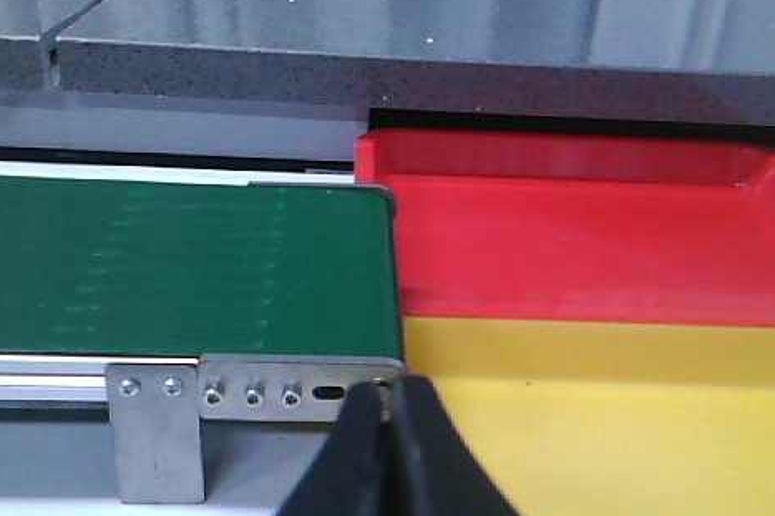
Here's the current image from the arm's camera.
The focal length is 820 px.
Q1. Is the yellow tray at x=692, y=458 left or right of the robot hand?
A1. right

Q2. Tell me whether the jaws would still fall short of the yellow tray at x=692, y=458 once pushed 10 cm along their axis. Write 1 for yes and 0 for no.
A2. 1

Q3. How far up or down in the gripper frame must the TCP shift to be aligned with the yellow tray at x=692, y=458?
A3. down by 15.7 cm

